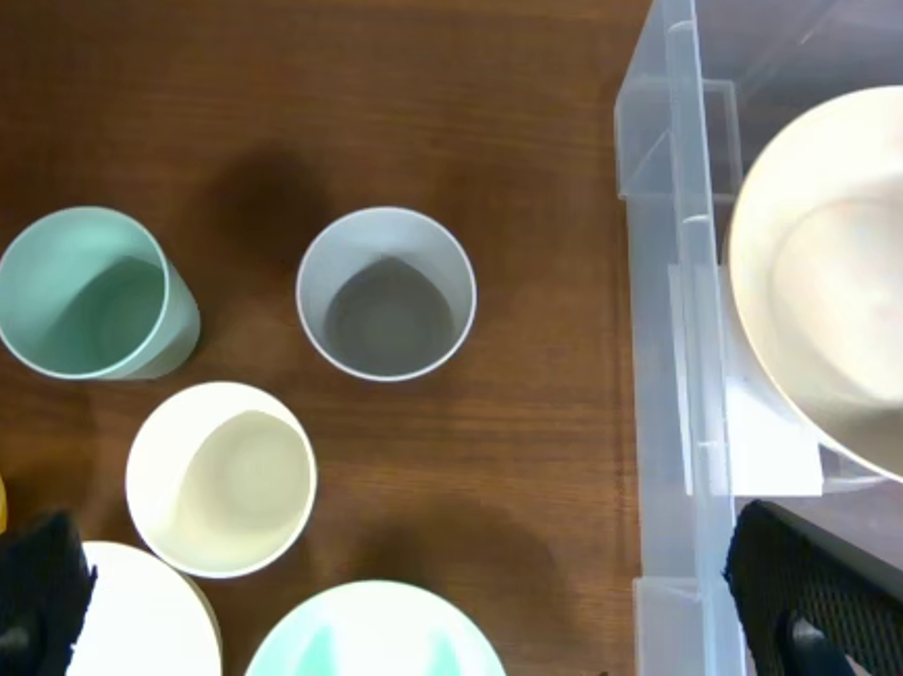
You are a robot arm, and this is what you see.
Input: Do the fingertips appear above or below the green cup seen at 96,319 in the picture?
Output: In the picture, the fingertips are below the green cup seen at 96,319.
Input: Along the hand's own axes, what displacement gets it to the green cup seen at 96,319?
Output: It's 6.7 in to the left, 3.7 in down and 9.9 in forward in the gripper's frame.
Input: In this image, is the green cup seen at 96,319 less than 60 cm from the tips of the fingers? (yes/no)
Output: Yes
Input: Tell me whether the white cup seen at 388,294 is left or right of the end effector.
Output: Confirmed: left.
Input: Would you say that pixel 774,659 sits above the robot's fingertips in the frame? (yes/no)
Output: No.
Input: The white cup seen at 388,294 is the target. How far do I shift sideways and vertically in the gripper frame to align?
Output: The sideways and vertical offset from the gripper's axis to the white cup seen at 388,294 is 0.6 in to the left and 3.5 in down.
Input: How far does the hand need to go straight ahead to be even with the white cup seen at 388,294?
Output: Estimated 10.5 in.
